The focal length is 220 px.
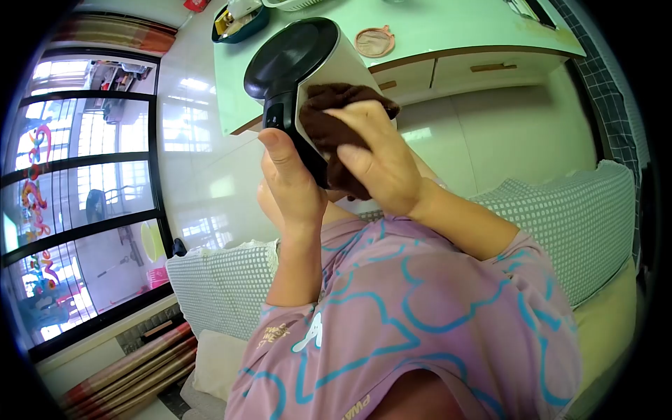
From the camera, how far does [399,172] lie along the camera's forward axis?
18.6 centimetres

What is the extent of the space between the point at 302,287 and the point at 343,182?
16.7 centimetres

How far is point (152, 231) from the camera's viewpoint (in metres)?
1.433

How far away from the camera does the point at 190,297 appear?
88.6 centimetres

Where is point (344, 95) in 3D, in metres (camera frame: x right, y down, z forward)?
(0.018, -0.121, 0.190)

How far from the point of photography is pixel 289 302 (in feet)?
0.997

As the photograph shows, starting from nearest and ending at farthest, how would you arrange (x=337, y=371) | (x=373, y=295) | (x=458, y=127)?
(x=337, y=371)
(x=373, y=295)
(x=458, y=127)

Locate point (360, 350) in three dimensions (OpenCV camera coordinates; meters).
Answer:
(0.032, 0.131, 0.179)

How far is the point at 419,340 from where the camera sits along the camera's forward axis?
0.165 meters

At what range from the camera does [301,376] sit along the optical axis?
0.570 feet

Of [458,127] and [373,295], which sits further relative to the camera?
[458,127]

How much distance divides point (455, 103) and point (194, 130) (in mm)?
4500

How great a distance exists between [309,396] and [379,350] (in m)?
0.081

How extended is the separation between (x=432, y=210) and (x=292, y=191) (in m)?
0.156

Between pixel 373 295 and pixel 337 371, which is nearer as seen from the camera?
pixel 337 371

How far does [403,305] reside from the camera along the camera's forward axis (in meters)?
0.205

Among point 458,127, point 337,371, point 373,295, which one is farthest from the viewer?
point 458,127

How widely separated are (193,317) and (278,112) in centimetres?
121.6

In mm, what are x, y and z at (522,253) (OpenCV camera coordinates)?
(258, 48, 192)

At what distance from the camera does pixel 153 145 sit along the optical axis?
4.417 ft

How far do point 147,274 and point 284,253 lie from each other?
2338 mm

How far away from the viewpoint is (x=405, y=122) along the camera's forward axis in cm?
77.9
